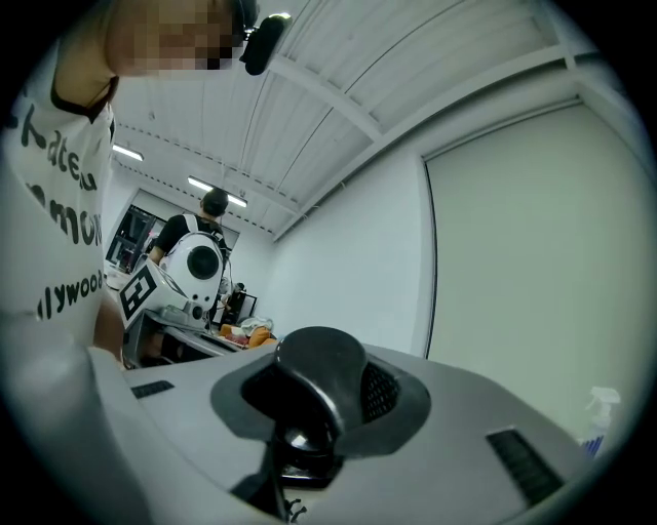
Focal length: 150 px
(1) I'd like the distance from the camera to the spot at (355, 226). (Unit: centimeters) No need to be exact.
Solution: 136 cm
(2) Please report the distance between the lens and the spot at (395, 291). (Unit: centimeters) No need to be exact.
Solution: 77 cm
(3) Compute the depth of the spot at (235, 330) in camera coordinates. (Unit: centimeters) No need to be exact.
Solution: 197 cm
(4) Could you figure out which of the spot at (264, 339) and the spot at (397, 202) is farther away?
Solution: The spot at (264, 339)
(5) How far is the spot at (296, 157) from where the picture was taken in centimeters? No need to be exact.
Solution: 181 cm
